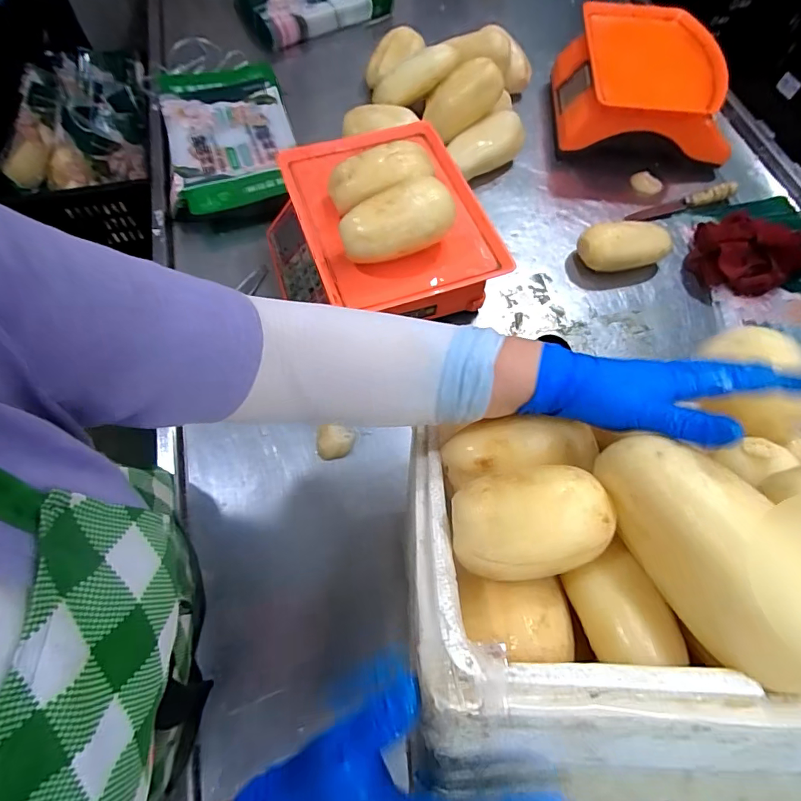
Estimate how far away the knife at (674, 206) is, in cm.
78.9
